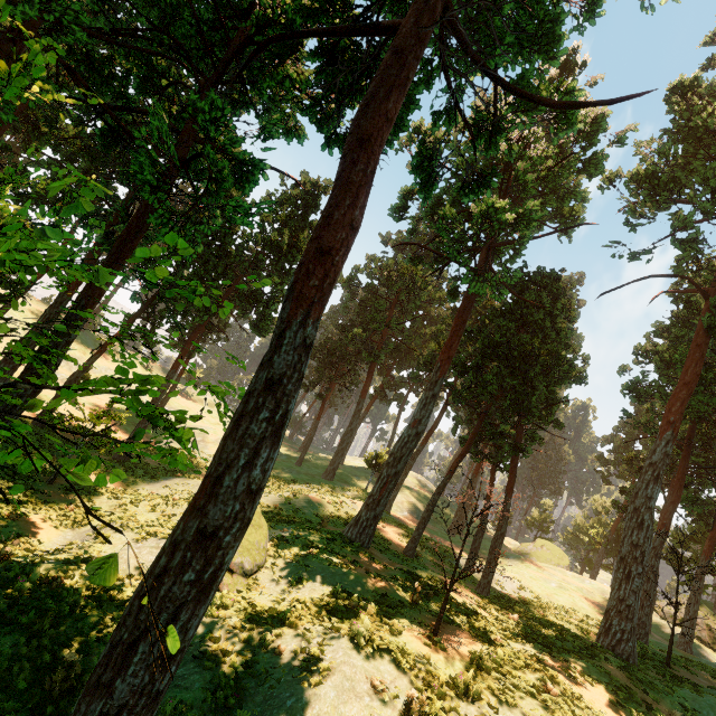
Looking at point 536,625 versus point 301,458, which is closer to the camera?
point 536,625

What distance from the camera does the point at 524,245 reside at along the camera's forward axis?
28906 mm

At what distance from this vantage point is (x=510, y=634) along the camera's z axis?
45.4 ft

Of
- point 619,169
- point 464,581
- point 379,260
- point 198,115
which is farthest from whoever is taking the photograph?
point 379,260

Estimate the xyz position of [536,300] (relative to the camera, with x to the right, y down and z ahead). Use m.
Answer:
(13.47, -4.35, 27.03)

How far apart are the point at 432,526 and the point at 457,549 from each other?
7.14 m

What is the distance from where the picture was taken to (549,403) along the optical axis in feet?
78.6

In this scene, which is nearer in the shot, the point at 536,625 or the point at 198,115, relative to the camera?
the point at 198,115

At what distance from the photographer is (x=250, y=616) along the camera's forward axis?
1058 cm

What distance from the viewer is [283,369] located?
5164mm

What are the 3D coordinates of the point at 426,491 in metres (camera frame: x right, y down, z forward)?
(10.98, 21.34, 57.16)

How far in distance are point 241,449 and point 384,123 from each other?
584cm

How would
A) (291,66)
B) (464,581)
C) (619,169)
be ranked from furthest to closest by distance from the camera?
(619,169) → (464,581) → (291,66)

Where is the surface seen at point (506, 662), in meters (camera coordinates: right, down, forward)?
(4.63, 9.53, 11.19)

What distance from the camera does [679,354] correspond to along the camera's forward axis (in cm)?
2292

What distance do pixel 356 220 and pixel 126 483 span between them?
25.4m

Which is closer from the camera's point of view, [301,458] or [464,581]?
[464,581]

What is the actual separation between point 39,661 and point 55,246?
960 cm

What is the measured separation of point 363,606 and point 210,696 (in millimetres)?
5501

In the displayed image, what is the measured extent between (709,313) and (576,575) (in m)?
37.0

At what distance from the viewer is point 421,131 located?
73.8 feet

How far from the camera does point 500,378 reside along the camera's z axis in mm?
25953

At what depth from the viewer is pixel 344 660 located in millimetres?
9125
